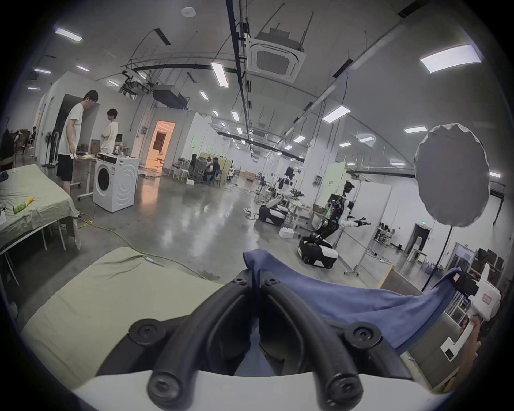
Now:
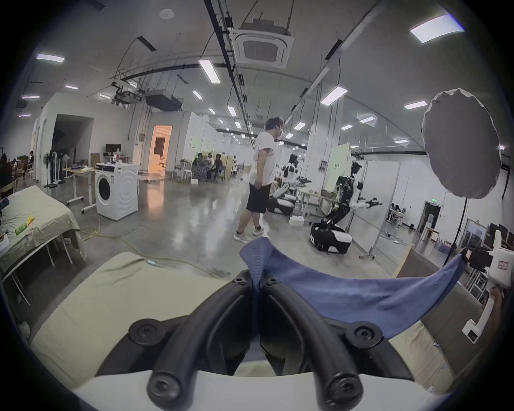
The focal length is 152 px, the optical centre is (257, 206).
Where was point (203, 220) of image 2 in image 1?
[194, 222]
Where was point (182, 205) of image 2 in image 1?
[176, 204]
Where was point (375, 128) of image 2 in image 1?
[373, 148]
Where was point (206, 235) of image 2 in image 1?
[198, 237]
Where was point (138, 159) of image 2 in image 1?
[137, 152]
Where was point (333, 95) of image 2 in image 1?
[336, 113]
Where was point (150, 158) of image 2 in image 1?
[149, 152]
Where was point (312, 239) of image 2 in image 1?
[300, 251]
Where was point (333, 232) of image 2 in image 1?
[321, 247]
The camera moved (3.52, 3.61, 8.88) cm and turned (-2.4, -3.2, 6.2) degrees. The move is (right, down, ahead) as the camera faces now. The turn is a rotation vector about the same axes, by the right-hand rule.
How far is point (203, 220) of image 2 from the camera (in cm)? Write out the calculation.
Match in image 1: (194, 222)
Lens distortion: small
With the camera's turn undone = (194, 222) rotated by (2.4, 3.2, -6.2) degrees = (206, 221)
Parallax in x = 206 − 203 = 3 px, too small to triangulate
Depth ≈ 255.7 cm
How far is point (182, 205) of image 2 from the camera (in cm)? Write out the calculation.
Match in image 1: (176, 204)
Lens distortion: too large to triangulate
Depth ≈ 303.8 cm
